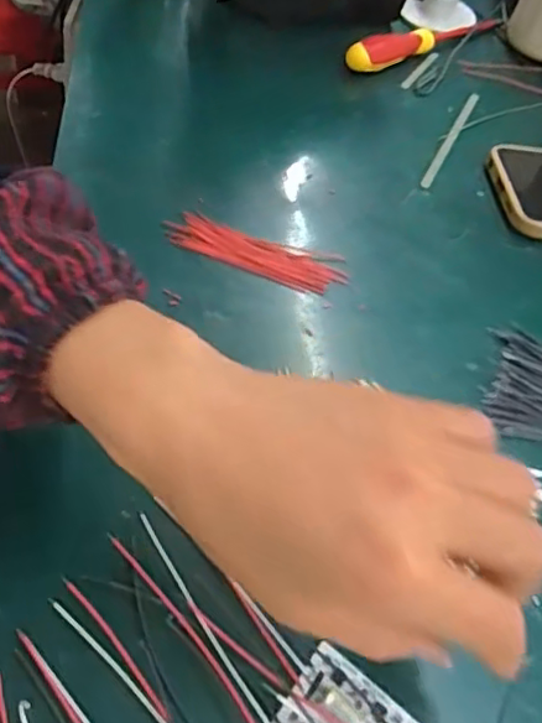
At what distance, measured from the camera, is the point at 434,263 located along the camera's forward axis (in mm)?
431

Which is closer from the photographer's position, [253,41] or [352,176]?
[352,176]

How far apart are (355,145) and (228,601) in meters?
0.310

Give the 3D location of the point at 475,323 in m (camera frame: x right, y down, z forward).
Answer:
(0.105, -0.026, 0.405)

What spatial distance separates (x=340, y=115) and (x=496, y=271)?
15.4 cm

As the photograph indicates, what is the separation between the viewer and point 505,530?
0.778 feet

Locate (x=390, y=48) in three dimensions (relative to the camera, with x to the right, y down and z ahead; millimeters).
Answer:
(94, -245, 532)

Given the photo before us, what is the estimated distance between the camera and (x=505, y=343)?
1.308 ft

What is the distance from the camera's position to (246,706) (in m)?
0.272

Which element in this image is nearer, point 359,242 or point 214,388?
point 214,388

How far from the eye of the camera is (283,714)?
0.895ft

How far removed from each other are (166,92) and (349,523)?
0.373 m

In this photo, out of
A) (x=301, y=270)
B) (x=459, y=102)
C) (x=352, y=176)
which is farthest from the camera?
(x=459, y=102)

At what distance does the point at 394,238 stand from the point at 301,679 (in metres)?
0.248

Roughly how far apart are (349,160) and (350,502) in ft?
1.021

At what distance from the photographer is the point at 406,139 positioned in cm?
49.2

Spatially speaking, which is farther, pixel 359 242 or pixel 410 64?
pixel 410 64

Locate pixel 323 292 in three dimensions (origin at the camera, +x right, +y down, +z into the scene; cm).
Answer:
(2.7, -4.1, 39.4)

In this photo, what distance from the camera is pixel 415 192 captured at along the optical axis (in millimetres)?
461

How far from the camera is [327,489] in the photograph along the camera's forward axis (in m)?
0.213

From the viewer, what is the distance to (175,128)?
465mm

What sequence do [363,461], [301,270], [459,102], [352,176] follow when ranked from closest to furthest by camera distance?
1. [363,461]
2. [301,270]
3. [352,176]
4. [459,102]

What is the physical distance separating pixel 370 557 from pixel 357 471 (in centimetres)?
2.2
